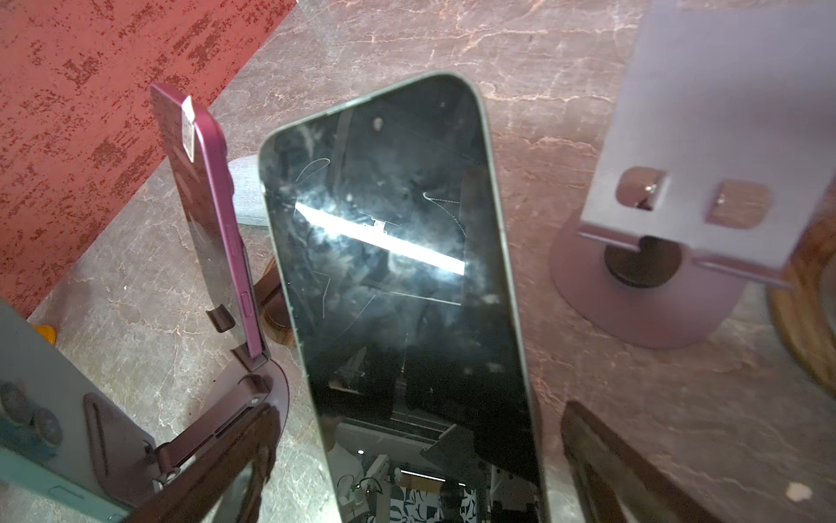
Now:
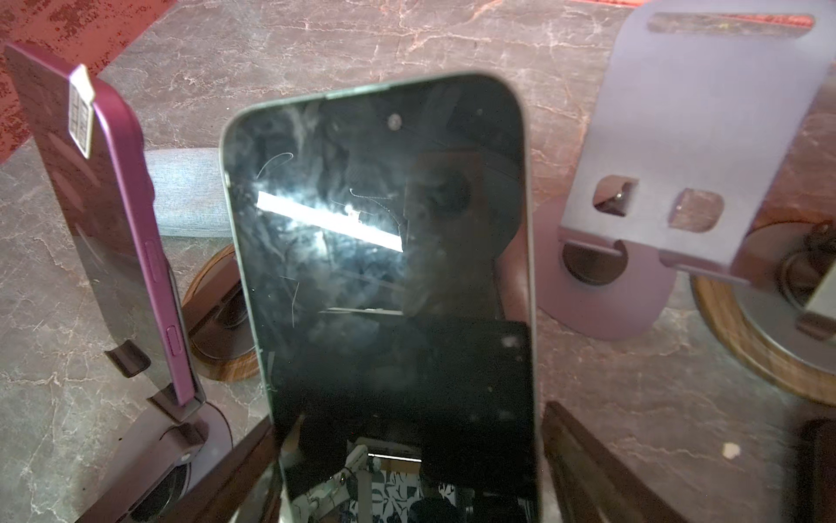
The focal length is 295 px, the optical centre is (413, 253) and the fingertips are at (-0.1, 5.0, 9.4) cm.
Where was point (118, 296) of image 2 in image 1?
[221, 273]
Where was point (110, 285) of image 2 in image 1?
[217, 264]
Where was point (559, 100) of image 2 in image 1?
[617, 88]
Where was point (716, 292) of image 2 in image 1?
[797, 305]
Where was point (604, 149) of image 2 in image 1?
[627, 140]
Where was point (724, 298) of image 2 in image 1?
[808, 314]
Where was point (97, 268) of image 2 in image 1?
[203, 249]
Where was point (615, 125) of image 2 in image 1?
[640, 115]
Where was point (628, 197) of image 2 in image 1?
[658, 190]
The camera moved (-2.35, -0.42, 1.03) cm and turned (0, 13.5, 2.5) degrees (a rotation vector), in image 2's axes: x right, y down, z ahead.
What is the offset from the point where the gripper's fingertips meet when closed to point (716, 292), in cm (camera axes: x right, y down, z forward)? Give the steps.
In image 1: (797, 305)
Lens distortion: small
Without the rotation = (797, 305) rotated by (0, -13.5, -2.5) degrees = (653, 282)
Shift in x = 653 − 716 = -63 px
Pixels from centre = 653 − 413 = 240 px
Depth = (focal length × move right − pixels from centre × move ahead) ÷ shift = (295 × (-2.35) − 240 × 1.03) ÷ (-63) = (-693.25 − 247.2) ÷ (-63) = -940.45 ÷ (-63) = 14.9 cm
Right of the camera ≈ 15.4 cm
Down from the camera ≈ 1.8 cm
From the fingertips = (right, down, depth) − fingertips = (15.4, 1.8, 14.9) − (-0.1, 5.0, 9.4) = (15.5, -3.2, 5.5) cm
Is that point where the fingertips would close? no
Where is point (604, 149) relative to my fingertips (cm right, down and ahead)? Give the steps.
In image 1: (627, 140)
Lens distortion: small
Without the rotation = (627, 140) rotated by (0, -13.5, -2.5) degrees = (531, 147)
Shift in x = 531 − 604 = -73 px
Pixels from centre = 531 − 413 = 118 px
Depth = (focal length × move right − pixels from centre × move ahead) ÷ shift = (295 × (-2.35) − 118 × 1.03) ÷ (-73) = (-693.25 − 121.54) ÷ (-73) = -814.79 ÷ (-73) = 11.2 cm
Right of the camera ≈ 7.3 cm
Down from the camera ≈ -3.7 cm
From the fingertips = (right, down, depth) − fingertips = (7.3, -3.7, 11.2) − (-0.1, 5.0, 9.4) = (7.4, -8.7, 1.8) cm
Is that point where the fingertips would close? no
